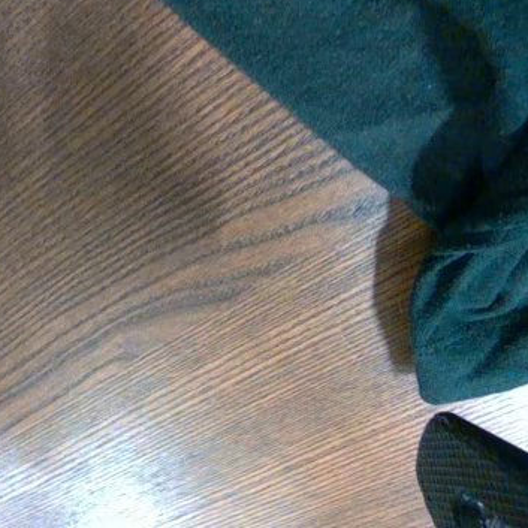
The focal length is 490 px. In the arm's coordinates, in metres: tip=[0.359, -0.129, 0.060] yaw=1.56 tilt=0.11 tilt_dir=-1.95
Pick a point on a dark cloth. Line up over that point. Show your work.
Dark cloth: pixel (497, 139)
Where the gripper would land: (216, 284)
Error right in the picture ≈ 0.068 m
Error up in the picture ≈ 0.051 m
Picture right, in the arm's axes = (cos(yaw), sin(yaw)) = (cos(1.56), sin(1.56)) = (0.011, 1.000)
Picture up, in the arm's axes = (-sin(yaw), cos(yaw)) = (-1.000, 0.011)
Move = error right * picture right + error up * picture up = 0.068 * (0.011, 1.000) + 0.051 * (-1.000, 0.011) = (-0.050, 0.069) m
Goal = tip + move = (0.359, -0.129) + (-0.050, 0.069) = (0.309, -0.060) m
Length of the move = sqrt((-0.050)^2 + 0.069^2) = 0.085 m
Lined up before the move (within 0.02 m)? 0.085 >= 0.02, so no
